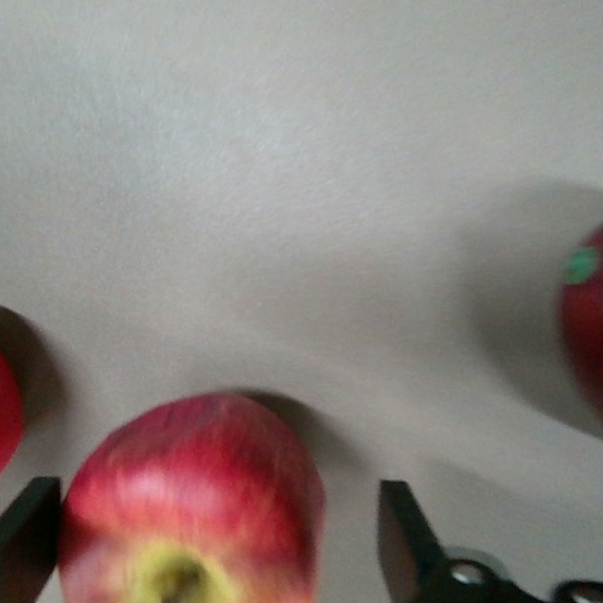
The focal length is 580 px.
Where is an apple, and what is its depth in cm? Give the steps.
Position in the image: (193, 518)
Edge pixels: (63, 521), (322, 521)
Apparent span = 322 - 63 = 259 px
Physical span ≈ 6.2 cm
Distance from the camera = focal length · physical span / apparent span = 580 · 6.2 / 259 = 13.9 cm
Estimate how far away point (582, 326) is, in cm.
13.5
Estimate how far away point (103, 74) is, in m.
0.19
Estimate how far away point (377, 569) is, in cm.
18.5
